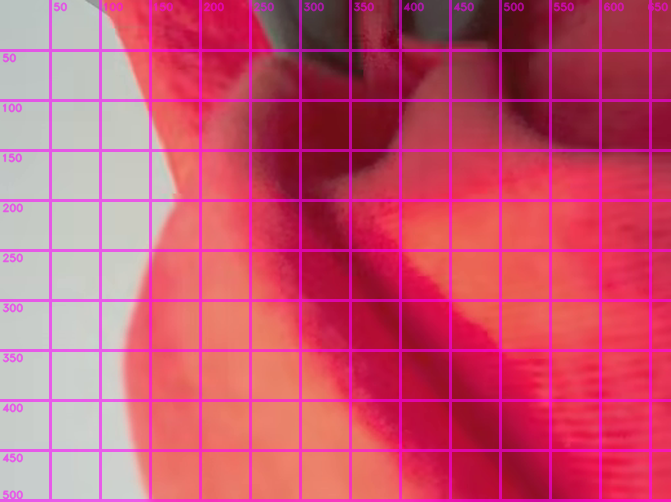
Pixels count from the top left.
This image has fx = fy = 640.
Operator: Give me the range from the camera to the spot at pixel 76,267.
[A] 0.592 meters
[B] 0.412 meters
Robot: A
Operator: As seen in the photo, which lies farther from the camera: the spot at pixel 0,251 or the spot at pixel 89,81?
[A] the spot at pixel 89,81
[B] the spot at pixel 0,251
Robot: A
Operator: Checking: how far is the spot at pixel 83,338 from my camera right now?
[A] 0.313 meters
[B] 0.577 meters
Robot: B
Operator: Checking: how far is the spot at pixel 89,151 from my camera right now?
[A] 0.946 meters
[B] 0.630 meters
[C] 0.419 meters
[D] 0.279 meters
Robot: B
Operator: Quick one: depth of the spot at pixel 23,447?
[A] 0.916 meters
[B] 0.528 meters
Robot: B
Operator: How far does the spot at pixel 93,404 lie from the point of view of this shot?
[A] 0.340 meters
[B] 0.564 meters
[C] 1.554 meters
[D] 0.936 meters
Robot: B
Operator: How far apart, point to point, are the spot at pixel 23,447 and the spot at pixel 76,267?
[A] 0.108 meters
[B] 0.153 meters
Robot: B
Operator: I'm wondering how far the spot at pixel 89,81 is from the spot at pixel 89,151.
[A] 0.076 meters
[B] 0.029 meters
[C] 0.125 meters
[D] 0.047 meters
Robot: A
